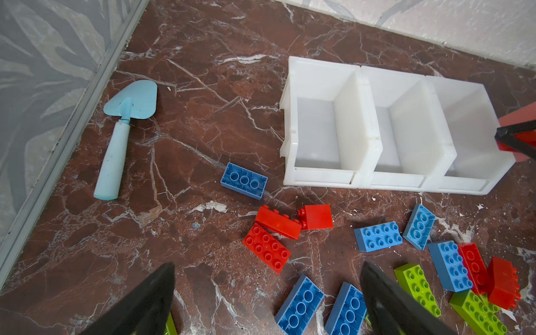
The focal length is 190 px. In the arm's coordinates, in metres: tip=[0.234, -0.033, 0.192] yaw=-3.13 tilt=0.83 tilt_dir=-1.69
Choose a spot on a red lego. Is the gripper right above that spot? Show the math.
Red lego: at (259, 241)
Spot straight below the gripper: (246, 253)
Gap right in the picture ≈ 0.017 m
Gap up in the picture ≈ 0.015 m
Picture right, in the arm's axes = (cos(yaw), sin(yaw)) = (cos(-3.13), sin(-3.13)) = (-1.000, -0.012)
Picture up, in the arm's axes = (-sin(yaw), cos(yaw)) = (0.012, -1.000)
Move = gap right * picture right + gap up * picture up = 0.017 * (-1.000, -0.012) + 0.015 * (0.012, -1.000) = (-0.017, -0.015) m
Target = tip + move = (0.234, -0.033) + (-0.017, -0.015) = (0.217, -0.048) m
Length of the move = sqrt((-0.017)^2 + (-0.015)^2) = 0.023 m
Lined up (within 0.02 m)? 0.023 >= 0.02, so no
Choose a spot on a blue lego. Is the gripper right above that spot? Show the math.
Blue lego: at (294, 314)
Spot straight below the gripper: (246, 253)
Gap right in the picture ≈ 0.062 m
Gap up in the picture ≈ -0.067 m
Picture right, in the arm's axes = (cos(yaw), sin(yaw)) = (cos(-3.13), sin(-3.13)) = (-1.000, -0.012)
Picture up, in the arm's axes = (-sin(yaw), cos(yaw)) = (0.012, -1.000)
Move = gap right * picture right + gap up * picture up = 0.062 * (-1.000, -0.012) + (-0.067) * (0.012, -1.000) = (-0.063, 0.066) m
Target = tip + move = (0.234, -0.033) + (-0.063, 0.066) = (0.171, 0.033) m
Length of the move = sqrt((-0.063)^2 + 0.066^2) = 0.091 m
Lined up (within 0.02 m)? 0.091 >= 0.02, so no
